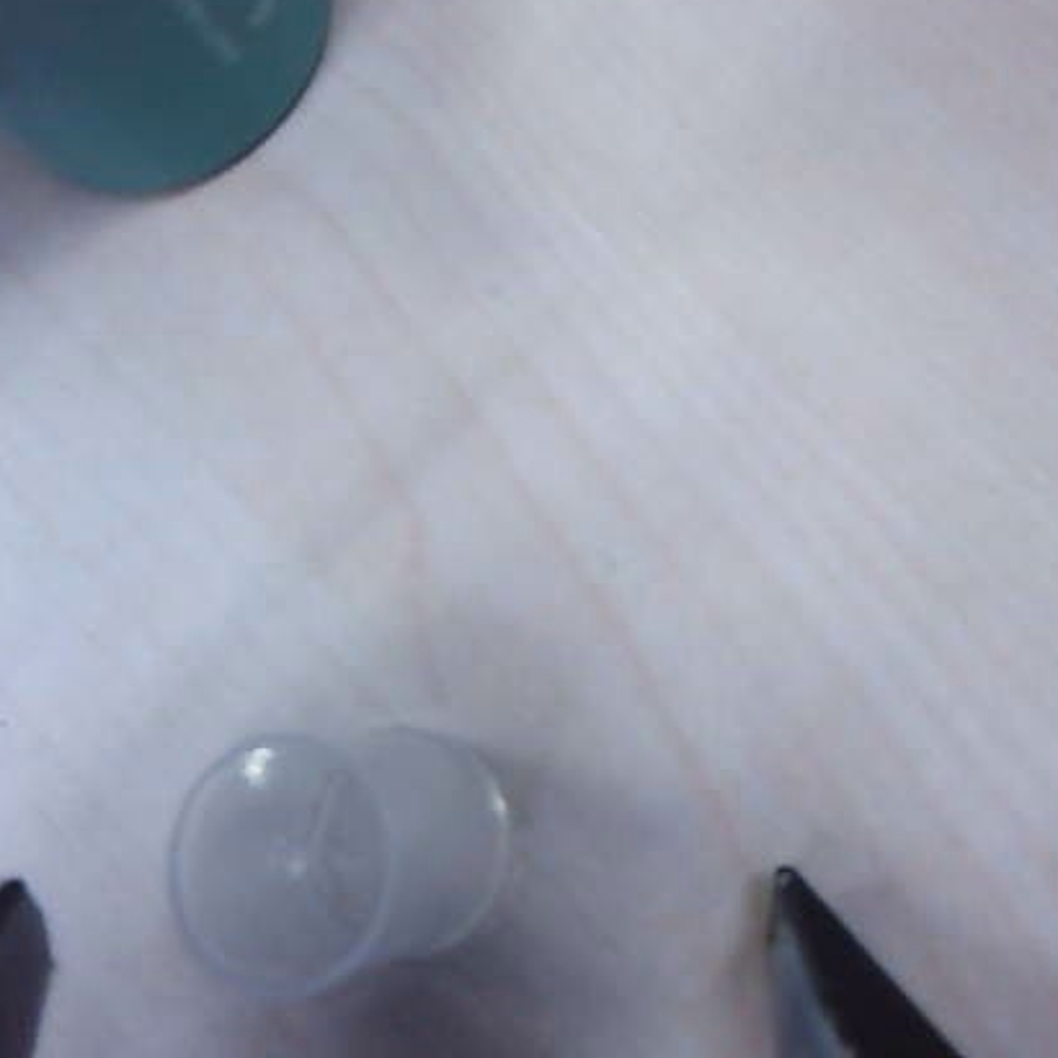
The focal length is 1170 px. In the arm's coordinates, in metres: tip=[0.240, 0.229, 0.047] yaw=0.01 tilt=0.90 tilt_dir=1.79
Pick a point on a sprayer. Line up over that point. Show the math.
Sprayer: at (114, 14)
Going straight down, the gripper lands at: (483, 882)
Offset right in the image ≈ -0.032 m
Offset up in the image ≈ 0.080 m
Image right, in the arm's axes = (cos(yaw), sin(yaw)) = (cos(0.01), sin(0.01)) = (1.000, 0.010)
Image up, in the arm's axes = (-sin(yaw), cos(yaw)) = (-0.010, 1.000)
Move = offset right × image right + offset up × image up = -0.032 × (1.000, 0.010) + 0.080 × (-0.010, 1.000) = (-0.033, 0.080) m
New position = tip + move = (0.240, 0.229) + (-0.033, 0.080) = (0.207, 0.309) m
Length of the move = √((-0.033)² + 0.080²) = 0.087 m
Lined up before the move (within 0.02 m)? 0.087 ≥ 0.02, so no
